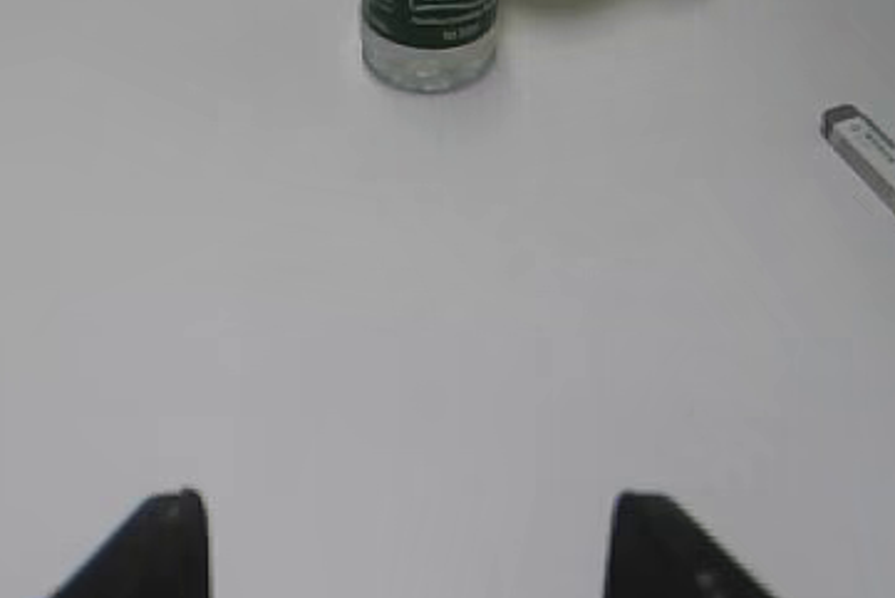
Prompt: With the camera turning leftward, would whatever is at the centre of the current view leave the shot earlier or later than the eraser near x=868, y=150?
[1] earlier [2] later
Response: 2

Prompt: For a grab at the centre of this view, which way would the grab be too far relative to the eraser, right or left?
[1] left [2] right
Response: 1

